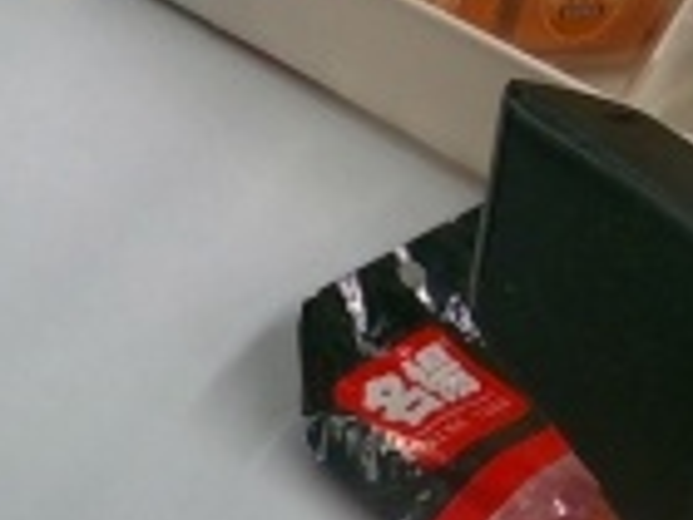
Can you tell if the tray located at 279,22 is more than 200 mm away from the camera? yes
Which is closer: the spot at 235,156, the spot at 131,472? the spot at 131,472
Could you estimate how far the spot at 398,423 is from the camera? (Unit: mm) 262 mm
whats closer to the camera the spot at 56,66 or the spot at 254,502 the spot at 254,502
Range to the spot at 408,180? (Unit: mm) 344 mm
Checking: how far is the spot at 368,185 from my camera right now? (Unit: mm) 337 mm
